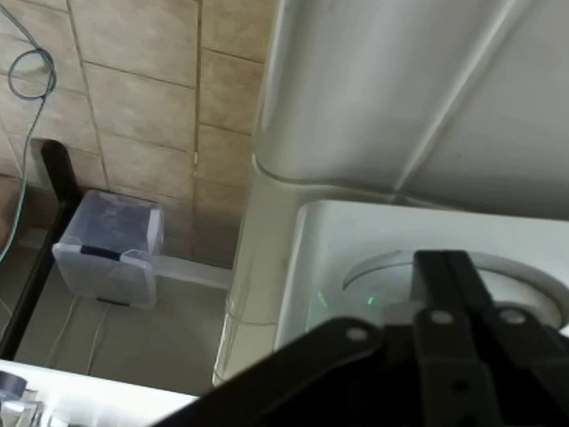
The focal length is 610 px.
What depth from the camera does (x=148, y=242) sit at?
2174mm

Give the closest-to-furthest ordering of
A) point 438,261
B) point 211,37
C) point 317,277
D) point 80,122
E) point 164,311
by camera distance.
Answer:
point 438,261 < point 317,277 < point 211,37 < point 80,122 < point 164,311

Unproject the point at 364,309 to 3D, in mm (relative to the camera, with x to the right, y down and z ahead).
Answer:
(23, 27, 170)

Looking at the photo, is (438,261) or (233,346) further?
(233,346)

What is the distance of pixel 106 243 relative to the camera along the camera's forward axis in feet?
7.058

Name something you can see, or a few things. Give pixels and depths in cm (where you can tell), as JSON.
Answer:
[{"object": "control strip", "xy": [332, 228], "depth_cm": 18.4}, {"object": "large round door button", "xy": [511, 290]}]

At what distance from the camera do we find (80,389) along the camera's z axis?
1732 millimetres

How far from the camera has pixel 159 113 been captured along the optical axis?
5.888 feet

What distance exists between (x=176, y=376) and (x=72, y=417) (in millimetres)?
455

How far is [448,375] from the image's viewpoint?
98 mm

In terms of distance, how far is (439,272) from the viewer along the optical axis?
149 mm

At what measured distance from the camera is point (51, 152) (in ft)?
6.777

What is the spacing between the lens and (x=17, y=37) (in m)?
1.629

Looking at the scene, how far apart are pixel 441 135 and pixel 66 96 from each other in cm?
178.7

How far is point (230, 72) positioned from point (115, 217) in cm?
86.0

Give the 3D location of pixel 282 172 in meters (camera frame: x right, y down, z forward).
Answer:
(-0.001, -0.014, 0.208)

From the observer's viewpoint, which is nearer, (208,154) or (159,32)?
(159,32)

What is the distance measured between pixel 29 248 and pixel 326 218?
8.166 feet
